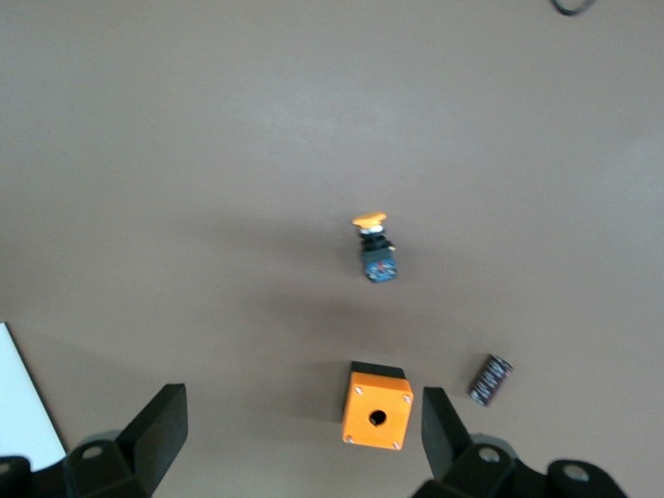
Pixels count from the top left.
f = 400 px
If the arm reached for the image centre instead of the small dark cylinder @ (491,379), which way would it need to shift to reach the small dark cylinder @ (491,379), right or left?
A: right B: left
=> A: right
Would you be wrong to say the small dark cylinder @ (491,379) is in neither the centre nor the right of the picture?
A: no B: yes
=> B: yes
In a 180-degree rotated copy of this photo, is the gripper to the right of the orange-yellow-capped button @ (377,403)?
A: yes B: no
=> A: yes
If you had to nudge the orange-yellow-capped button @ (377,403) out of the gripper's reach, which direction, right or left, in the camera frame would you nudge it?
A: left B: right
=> B: right
